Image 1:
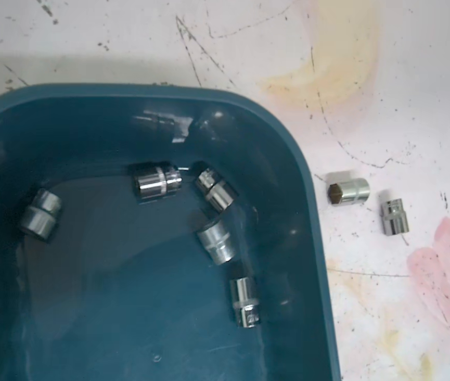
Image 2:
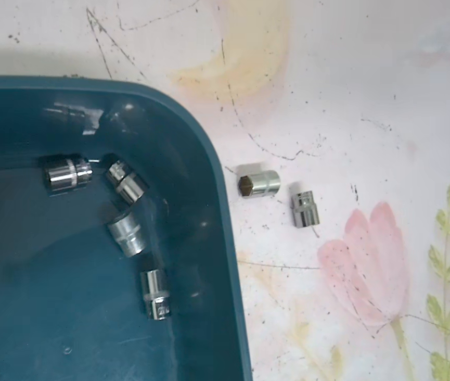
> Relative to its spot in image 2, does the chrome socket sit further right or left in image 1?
right
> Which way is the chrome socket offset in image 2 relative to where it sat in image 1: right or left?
left
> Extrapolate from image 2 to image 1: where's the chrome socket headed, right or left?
right
